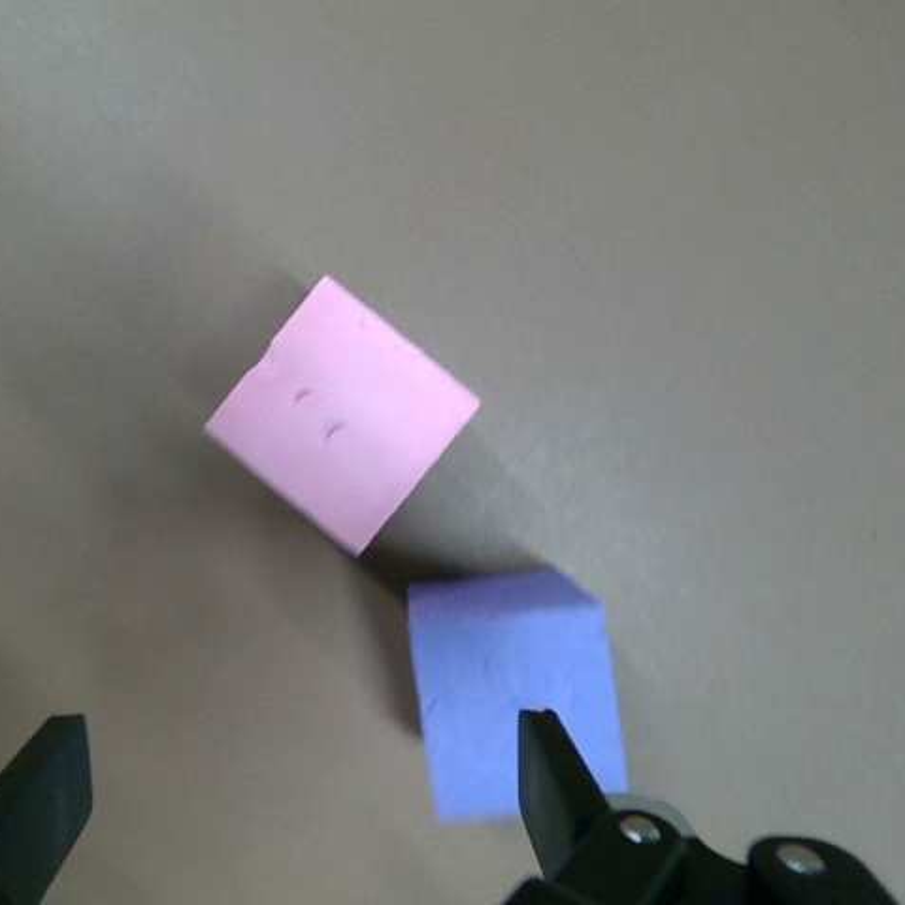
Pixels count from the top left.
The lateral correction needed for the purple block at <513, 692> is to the right.
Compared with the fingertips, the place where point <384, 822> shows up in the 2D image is lower.
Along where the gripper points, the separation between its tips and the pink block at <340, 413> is 6.3 centimeters.
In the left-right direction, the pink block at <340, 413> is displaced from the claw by 0.8 centimeters right.
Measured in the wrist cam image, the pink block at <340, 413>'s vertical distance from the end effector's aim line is 6.5 centimeters up.
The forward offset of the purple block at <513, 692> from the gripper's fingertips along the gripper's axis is 5.0 centimeters.
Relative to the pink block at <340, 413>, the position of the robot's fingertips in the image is lower.
